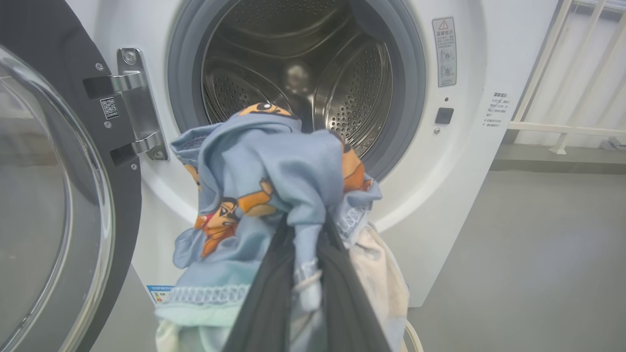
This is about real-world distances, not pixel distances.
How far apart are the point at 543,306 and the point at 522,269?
5.17 inches

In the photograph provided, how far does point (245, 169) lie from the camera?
0.081 metres

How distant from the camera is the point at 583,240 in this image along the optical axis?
32.66 inches

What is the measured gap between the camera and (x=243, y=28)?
55.4cm

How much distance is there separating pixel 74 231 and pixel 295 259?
26.1 cm

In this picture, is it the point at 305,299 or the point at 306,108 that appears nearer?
the point at 305,299

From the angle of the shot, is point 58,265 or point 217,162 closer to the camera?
point 217,162

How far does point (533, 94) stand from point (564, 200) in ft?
1.908

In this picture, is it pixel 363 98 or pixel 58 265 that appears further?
pixel 363 98

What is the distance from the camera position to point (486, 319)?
56.2 cm

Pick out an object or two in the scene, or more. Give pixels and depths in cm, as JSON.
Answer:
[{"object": "steel drum", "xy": [343, 73], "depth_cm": 61.6}]

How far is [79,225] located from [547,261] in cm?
111.9

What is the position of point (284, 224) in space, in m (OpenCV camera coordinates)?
(-0.011, 0.013, 0.084)

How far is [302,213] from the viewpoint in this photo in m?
0.077

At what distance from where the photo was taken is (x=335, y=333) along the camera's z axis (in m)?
0.057

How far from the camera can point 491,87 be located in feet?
0.995

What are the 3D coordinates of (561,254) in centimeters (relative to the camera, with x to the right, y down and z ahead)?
(82.0, 22.1, 76.3)

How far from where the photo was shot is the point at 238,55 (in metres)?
0.589
